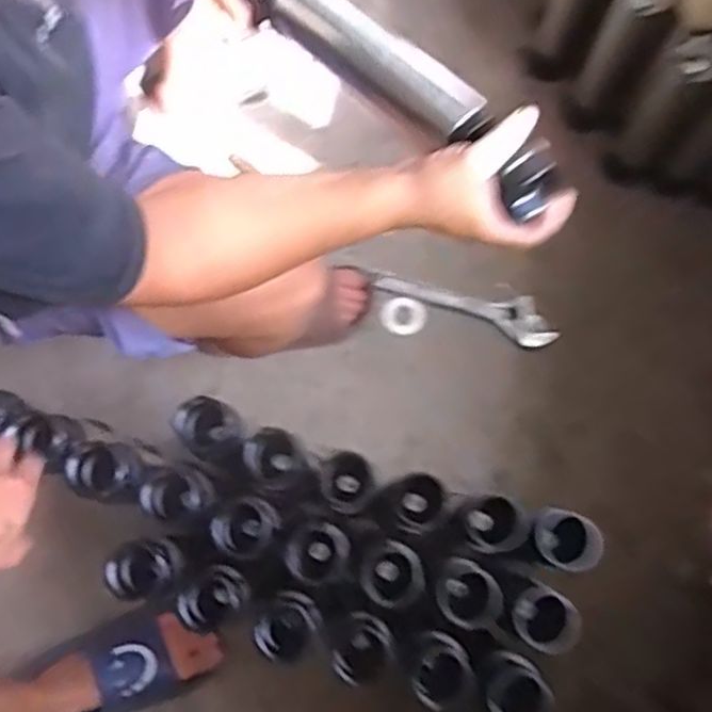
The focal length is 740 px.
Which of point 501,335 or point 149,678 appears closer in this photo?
point 149,678

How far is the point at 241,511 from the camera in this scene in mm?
796

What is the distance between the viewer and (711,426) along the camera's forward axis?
104.8 centimetres

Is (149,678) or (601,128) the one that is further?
(601,128)

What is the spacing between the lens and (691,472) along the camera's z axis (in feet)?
3.467

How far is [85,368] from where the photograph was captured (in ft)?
3.624

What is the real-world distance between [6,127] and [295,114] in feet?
2.613

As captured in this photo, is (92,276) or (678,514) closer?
(92,276)

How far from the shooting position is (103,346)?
1.122 metres

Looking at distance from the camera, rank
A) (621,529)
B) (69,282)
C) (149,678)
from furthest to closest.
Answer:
(621,529), (149,678), (69,282)

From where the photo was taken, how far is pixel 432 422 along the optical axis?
114.0 cm

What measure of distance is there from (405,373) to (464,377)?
0.295ft

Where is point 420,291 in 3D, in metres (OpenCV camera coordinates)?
(0.101, -0.101, 1.162)

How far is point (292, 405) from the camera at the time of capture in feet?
3.739

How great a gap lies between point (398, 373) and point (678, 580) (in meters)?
0.494

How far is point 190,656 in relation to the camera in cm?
103.5

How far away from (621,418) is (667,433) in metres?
0.077

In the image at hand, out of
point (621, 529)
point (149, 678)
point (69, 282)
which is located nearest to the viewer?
point (69, 282)

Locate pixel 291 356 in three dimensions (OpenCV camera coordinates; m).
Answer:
(-0.098, 0.001, 1.135)

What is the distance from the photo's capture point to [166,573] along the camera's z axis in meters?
0.726

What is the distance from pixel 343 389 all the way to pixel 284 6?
1.941ft

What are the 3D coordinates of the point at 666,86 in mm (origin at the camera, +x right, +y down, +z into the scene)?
(424, -367, 1004)

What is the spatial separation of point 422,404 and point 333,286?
22.7 centimetres
